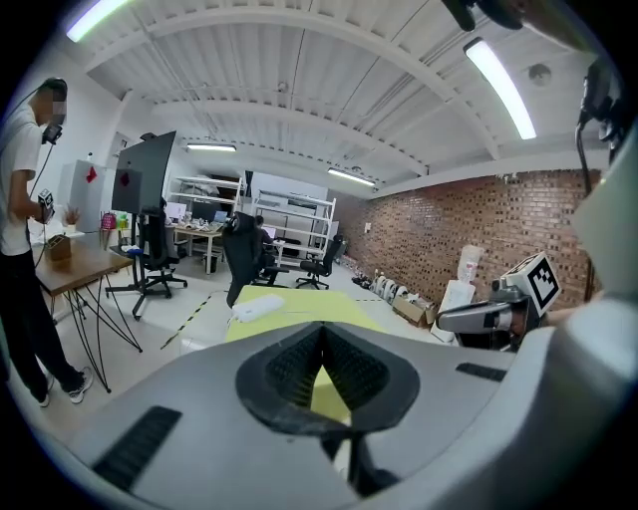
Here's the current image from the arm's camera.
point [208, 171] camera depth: 3.94 m
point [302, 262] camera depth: 2.79 m
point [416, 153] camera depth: 2.25 m
